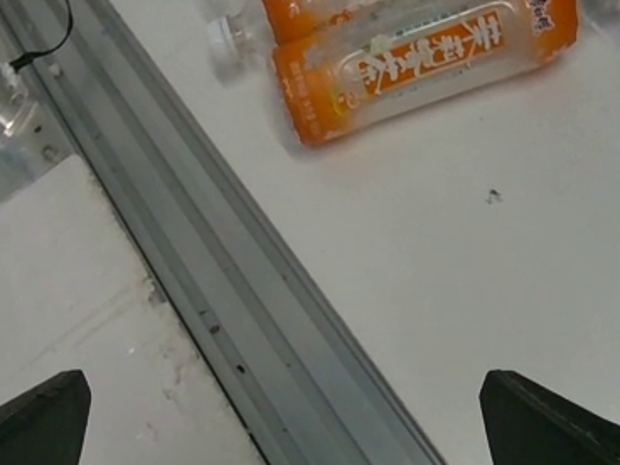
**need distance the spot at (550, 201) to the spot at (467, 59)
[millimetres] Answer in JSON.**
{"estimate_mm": 94}

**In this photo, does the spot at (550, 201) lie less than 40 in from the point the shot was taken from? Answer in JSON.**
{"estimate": true}

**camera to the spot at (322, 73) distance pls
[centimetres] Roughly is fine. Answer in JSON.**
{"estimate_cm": 39}

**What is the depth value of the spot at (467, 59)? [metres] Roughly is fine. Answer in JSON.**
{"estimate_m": 0.39}

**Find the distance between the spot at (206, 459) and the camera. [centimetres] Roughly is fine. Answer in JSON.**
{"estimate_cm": 36}

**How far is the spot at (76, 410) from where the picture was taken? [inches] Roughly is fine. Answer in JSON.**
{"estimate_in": 6}

